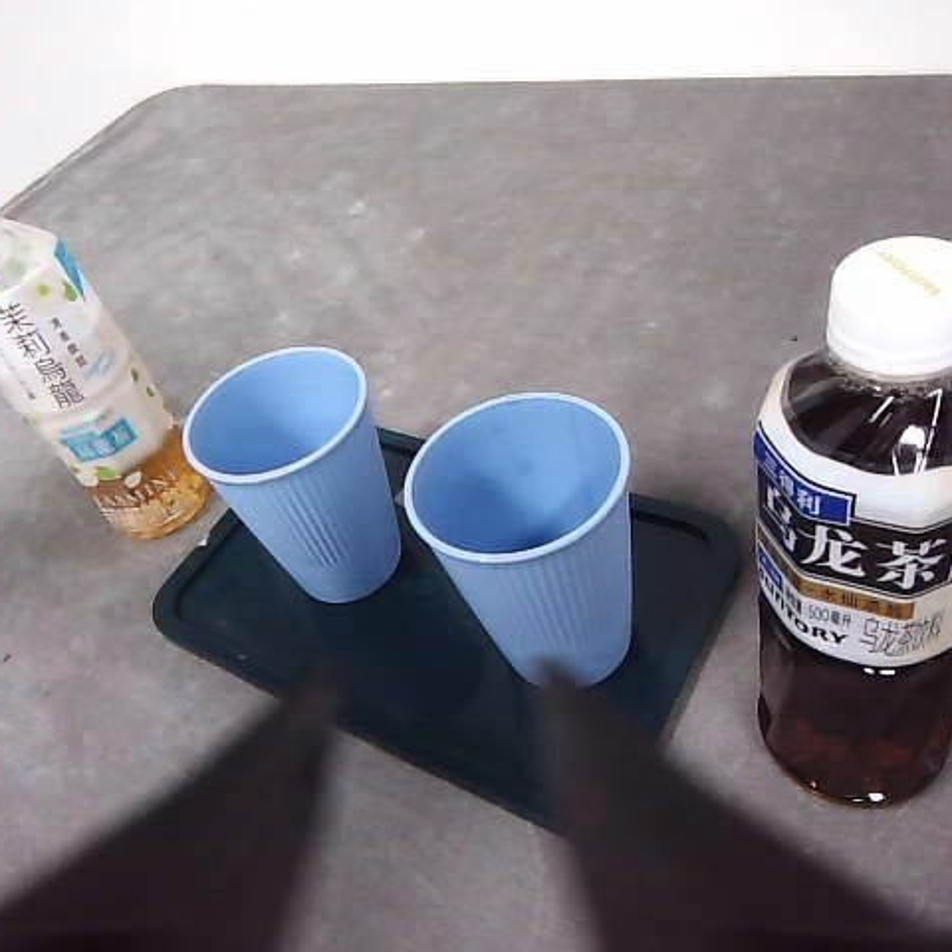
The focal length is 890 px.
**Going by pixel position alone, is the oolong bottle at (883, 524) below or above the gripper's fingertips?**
In the image, the oolong bottle at (883, 524) is above the gripper's fingertips.

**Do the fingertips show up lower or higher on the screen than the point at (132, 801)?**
The fingertips are higher in the camera image.

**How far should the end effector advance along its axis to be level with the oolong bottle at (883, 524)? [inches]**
I'd say 3.7 inches.

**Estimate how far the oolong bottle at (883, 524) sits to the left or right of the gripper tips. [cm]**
10.8 centimetres right, more or less.

